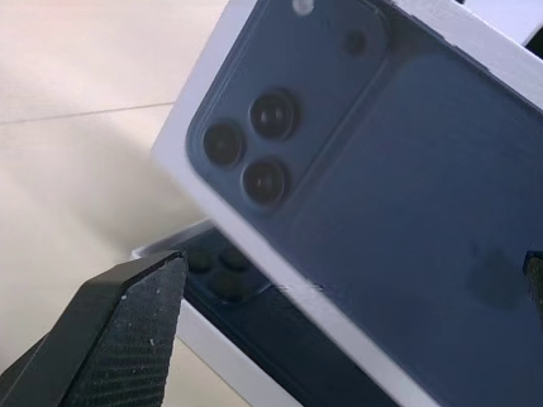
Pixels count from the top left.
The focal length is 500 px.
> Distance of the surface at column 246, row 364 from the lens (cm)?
Depth: 19.7cm.
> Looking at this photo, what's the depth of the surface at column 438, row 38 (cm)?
Estimated at 12.2cm.
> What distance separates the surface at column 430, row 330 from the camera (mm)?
129mm from the camera.
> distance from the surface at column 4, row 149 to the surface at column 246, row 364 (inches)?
Estimated: 6.6in.
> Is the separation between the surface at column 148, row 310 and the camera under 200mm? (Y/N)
Y
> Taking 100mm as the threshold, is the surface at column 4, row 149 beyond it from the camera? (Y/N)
Y
